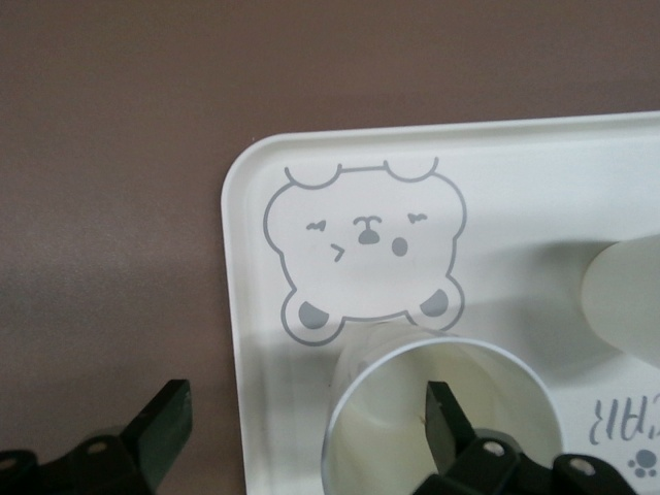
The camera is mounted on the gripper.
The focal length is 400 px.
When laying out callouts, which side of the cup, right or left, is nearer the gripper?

Left

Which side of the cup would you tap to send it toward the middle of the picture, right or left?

Right

